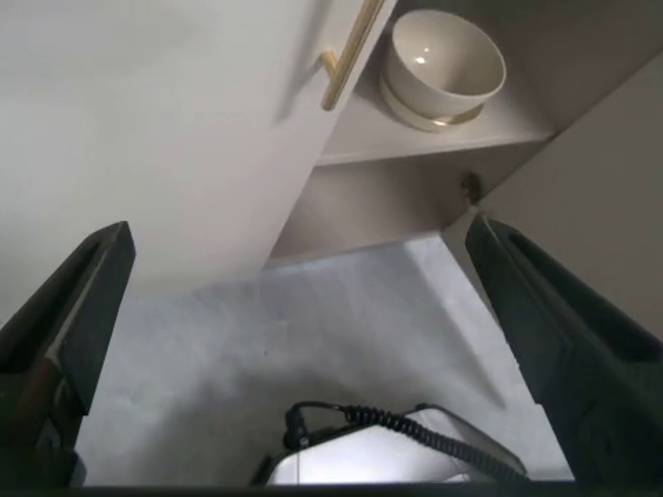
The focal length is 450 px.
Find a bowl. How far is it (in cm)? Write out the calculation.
Location: (445, 61)
Edge pixels: (387, 51), (503, 82)
Apparent span = √((503 - 387)² + (82 - 51)²) = 120 px
Physical span ≈ 15.1 cm
Distance from the camera = focal length · physical span / apparent span = 450 · 15.1 / 120 = 56.6 cm
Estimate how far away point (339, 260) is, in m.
0.950
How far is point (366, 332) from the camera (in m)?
0.902
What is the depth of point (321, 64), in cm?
35.0
